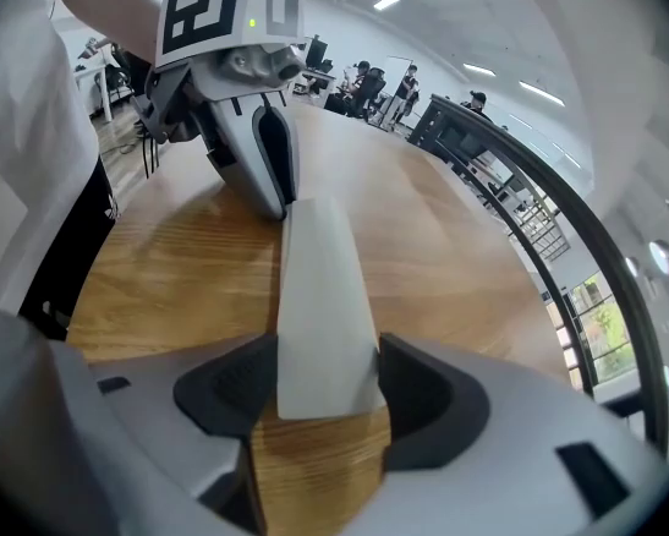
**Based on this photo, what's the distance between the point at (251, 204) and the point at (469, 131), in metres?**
1.075 metres

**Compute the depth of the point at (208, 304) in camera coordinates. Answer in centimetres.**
10.7 centimetres

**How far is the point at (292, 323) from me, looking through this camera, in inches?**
4.2 inches

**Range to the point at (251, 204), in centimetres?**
13.3 centimetres

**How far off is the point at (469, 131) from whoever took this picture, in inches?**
25.1 inches

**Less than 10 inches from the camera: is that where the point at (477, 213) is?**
no

